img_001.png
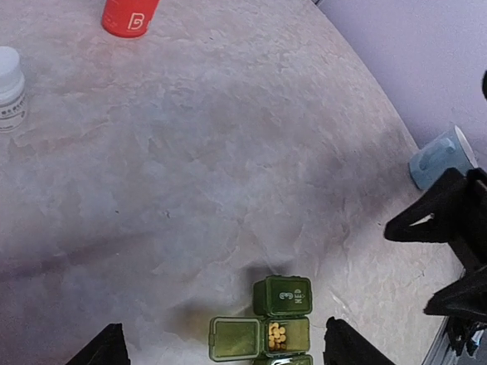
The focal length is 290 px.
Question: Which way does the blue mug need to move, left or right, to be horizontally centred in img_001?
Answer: Left.

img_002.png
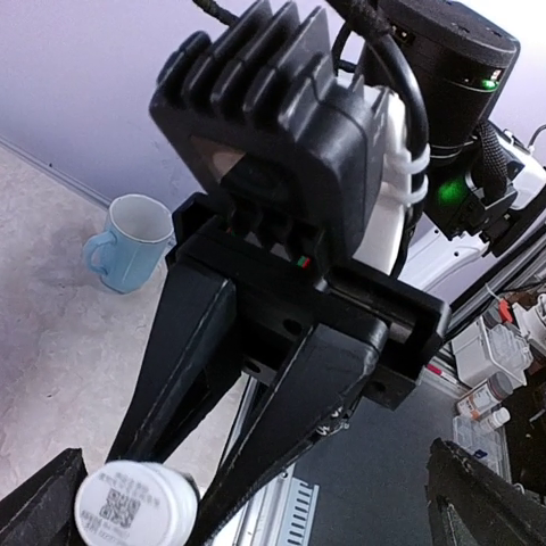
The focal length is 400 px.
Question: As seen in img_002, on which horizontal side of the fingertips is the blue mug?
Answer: Left.

